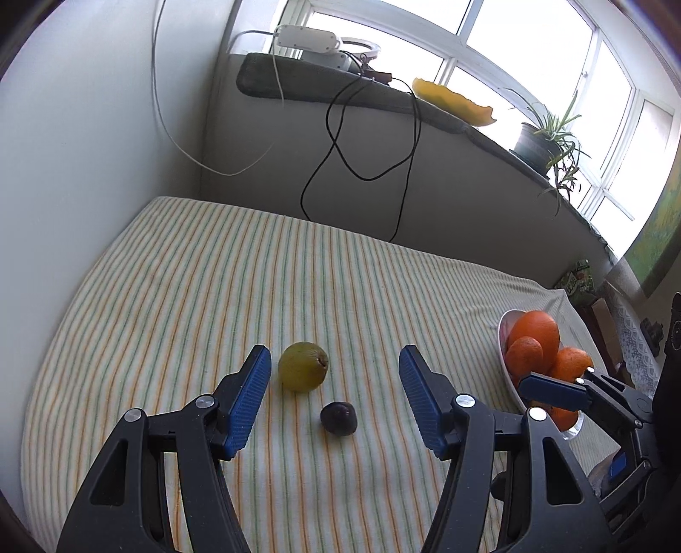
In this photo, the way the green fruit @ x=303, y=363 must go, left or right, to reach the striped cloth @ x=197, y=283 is left.
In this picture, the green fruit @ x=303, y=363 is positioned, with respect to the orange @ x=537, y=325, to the left.
